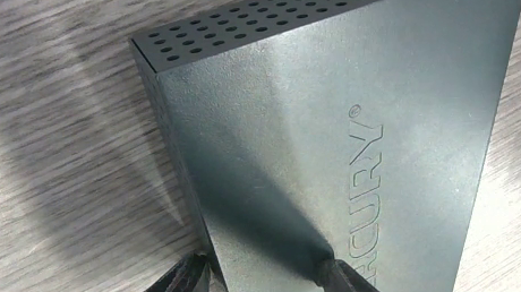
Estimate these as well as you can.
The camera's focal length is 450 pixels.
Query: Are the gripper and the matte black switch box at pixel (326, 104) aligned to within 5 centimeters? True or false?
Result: false
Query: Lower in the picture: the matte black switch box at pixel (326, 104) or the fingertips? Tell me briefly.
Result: In the picture, the fingertips appear lower than the matte black switch box at pixel (326, 104).
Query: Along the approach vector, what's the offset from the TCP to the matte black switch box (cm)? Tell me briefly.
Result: Around 0.9 centimeters forward.
